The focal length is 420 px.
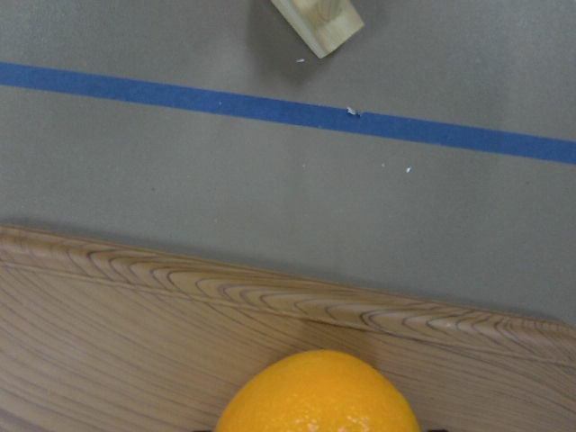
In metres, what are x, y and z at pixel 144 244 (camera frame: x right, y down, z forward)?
(-0.064, 0.012, 0.185)

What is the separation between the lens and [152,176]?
0.185 m

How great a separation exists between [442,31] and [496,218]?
0.086 metres

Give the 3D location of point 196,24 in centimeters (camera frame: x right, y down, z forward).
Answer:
(-4.0, -8.5, 18.4)

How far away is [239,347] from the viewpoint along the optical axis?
172 millimetres

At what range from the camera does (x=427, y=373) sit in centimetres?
17.2

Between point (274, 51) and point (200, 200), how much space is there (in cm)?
7.3

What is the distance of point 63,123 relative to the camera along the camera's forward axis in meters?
0.185

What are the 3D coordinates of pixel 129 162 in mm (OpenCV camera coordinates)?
(-70, -25, 185)

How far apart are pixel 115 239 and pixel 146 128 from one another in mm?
51

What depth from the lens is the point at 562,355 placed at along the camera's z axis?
174 mm

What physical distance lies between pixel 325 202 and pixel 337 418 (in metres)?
0.090

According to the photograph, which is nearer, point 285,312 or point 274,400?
point 274,400

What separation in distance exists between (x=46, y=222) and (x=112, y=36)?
8.8 centimetres

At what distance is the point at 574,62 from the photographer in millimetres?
185

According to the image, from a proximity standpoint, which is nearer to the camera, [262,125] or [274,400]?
[274,400]

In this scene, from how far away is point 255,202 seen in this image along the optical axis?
18.6 cm

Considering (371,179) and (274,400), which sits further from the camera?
(371,179)

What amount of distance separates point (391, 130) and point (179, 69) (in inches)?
3.83

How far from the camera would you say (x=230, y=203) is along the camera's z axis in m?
0.185

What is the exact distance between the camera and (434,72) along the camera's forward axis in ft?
0.607
